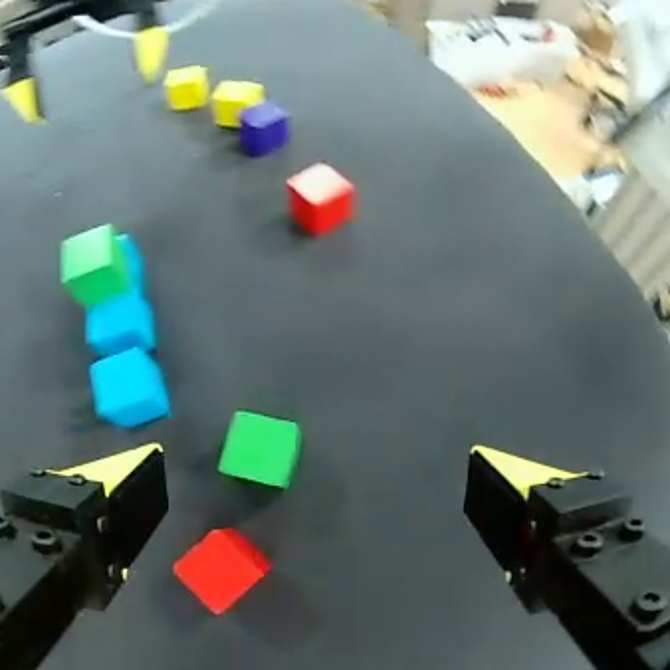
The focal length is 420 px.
A gripper closing on the red cube at [320, 193] needs an opening of about 1.7 inches.
The depth of the yellow cube at [236, 94] is 12.5 inches.
Of the red cube at [320, 193] and the blue cube at [129, 391], nearest the camera position is the blue cube.
